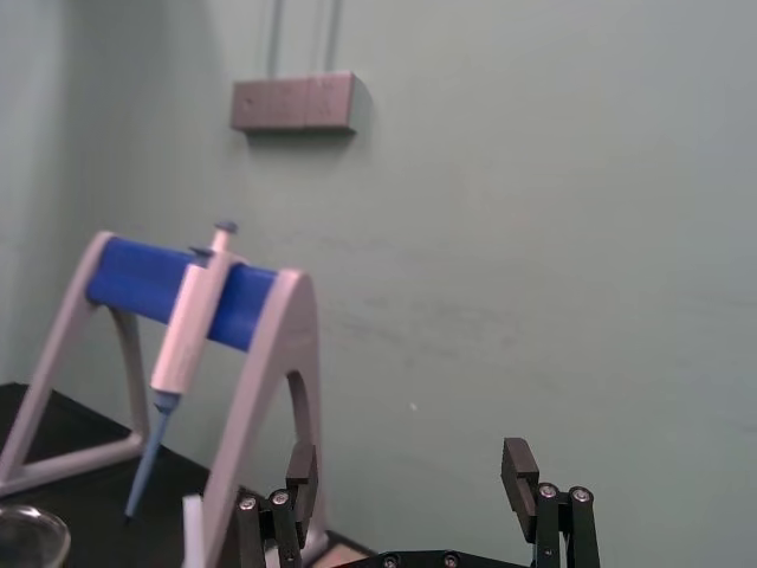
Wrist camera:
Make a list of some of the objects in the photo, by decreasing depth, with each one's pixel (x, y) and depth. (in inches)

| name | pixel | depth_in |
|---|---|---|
| electrical outlet box | [325, 102] | 30.2 |
| white pipette | [200, 290] | 14.6 |
| blue white pipette stand | [267, 316] | 13.8 |

